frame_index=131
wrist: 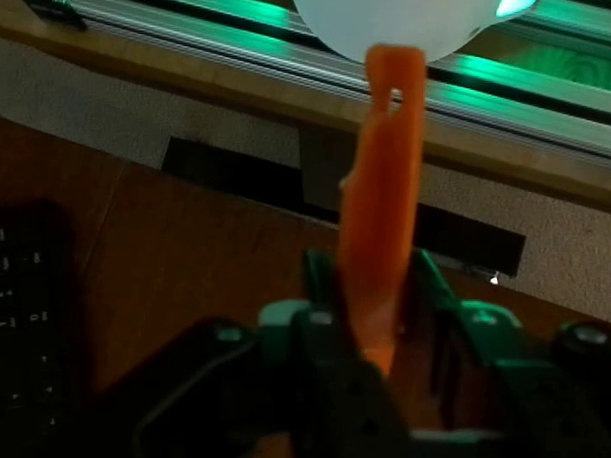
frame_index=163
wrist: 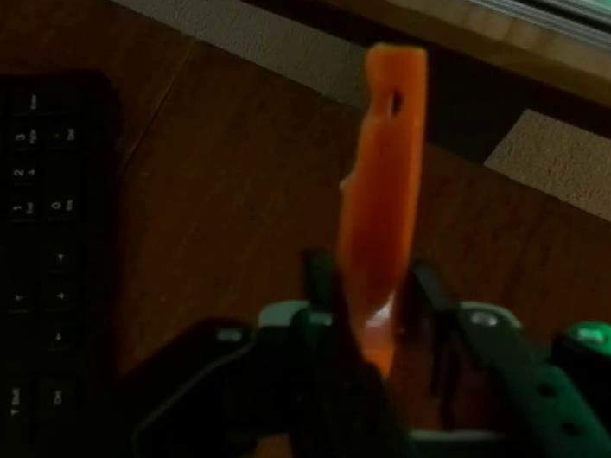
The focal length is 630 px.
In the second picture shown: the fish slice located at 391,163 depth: 153 mm
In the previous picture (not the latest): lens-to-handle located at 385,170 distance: 154 mm
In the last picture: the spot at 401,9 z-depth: 385 mm
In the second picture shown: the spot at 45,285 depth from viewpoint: 302 mm
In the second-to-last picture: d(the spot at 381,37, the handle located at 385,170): 263 mm
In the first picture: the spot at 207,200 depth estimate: 416 mm
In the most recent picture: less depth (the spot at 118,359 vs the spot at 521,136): the spot at 118,359
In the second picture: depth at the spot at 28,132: 316 mm
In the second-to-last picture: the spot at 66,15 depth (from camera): 448 mm
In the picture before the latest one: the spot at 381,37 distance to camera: 394 mm
